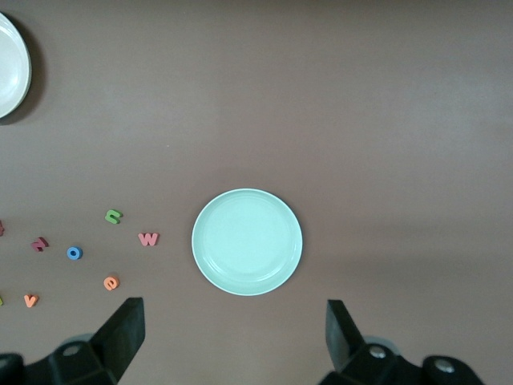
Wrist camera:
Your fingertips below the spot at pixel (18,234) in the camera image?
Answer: yes
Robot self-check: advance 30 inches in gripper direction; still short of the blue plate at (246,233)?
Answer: no
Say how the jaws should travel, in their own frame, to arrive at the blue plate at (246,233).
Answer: left: 0.3 inches, down: 2.3 inches, forward: 15.9 inches
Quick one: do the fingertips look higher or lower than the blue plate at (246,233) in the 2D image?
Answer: lower
